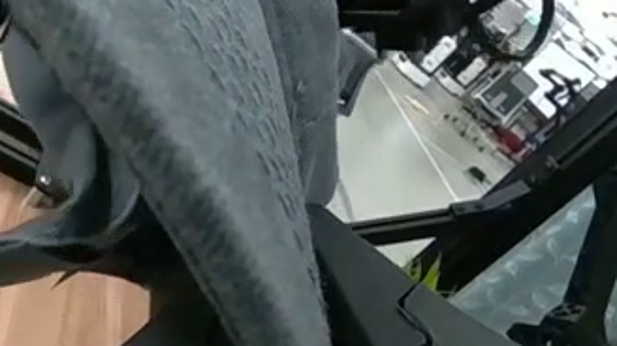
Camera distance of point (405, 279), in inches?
about 3.1 in
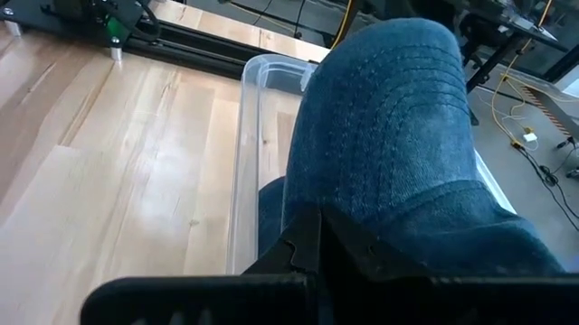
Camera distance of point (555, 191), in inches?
about 91.0 in
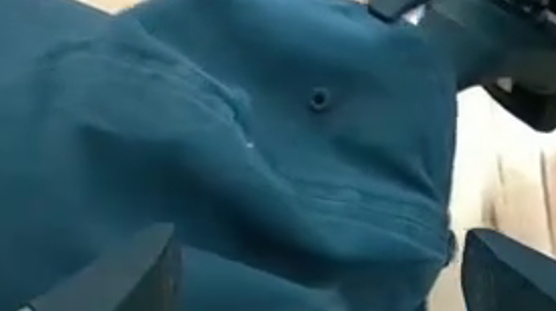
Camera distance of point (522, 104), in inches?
about 11.6 in
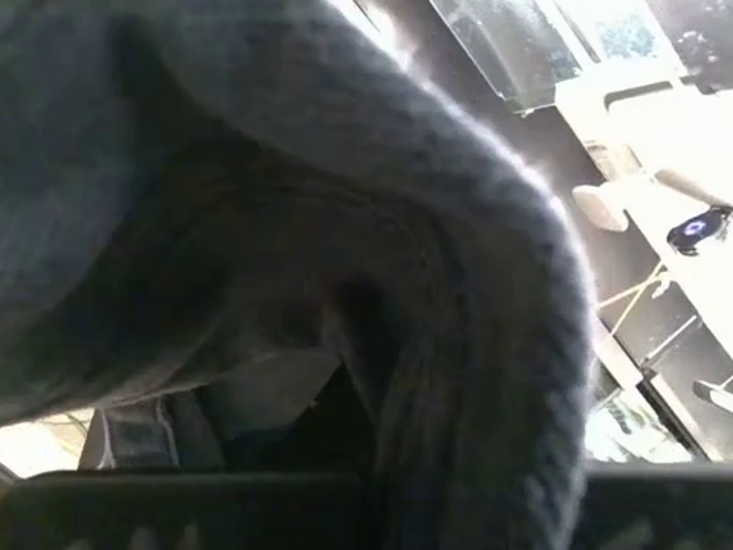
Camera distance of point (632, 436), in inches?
about 170.8 in
